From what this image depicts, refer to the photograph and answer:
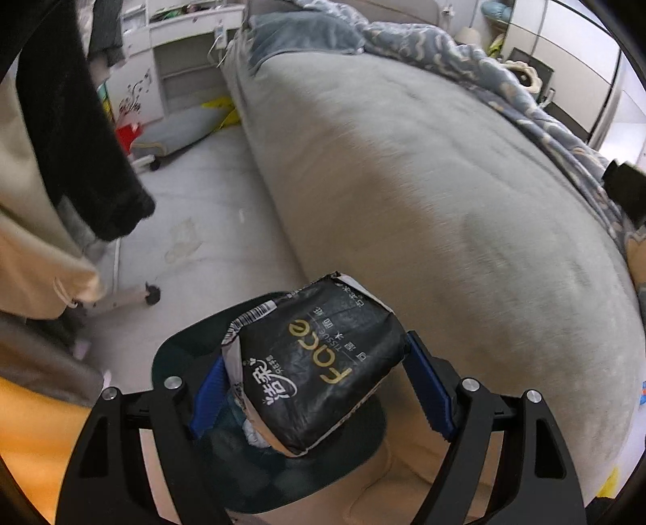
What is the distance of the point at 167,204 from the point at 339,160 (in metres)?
0.70

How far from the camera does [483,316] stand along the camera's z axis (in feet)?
0.54

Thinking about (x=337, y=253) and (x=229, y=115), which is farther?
(x=229, y=115)

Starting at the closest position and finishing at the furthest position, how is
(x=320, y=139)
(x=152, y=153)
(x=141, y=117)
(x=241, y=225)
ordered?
(x=320, y=139) → (x=241, y=225) → (x=152, y=153) → (x=141, y=117)

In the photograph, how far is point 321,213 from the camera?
370mm

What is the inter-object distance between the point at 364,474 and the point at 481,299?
1.336 feet

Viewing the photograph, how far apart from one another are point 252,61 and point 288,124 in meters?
0.45

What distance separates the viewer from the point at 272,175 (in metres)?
0.57

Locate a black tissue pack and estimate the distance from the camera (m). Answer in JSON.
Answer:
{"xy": [319, 363], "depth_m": 0.086}

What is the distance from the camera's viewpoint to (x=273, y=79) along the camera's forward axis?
485 mm

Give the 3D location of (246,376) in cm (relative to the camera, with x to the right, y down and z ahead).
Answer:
(-2.6, 3.8, 7.8)

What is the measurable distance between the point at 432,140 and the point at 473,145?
6.9 cm

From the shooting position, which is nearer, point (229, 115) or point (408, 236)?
point (408, 236)

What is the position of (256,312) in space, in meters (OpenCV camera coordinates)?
(-0.027, 0.019, 0.101)

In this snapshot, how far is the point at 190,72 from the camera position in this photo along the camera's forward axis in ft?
3.33

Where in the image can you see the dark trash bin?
(259, 481)

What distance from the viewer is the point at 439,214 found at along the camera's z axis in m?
0.20

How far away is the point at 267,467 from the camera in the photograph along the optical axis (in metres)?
0.34

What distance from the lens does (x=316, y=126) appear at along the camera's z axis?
347 millimetres
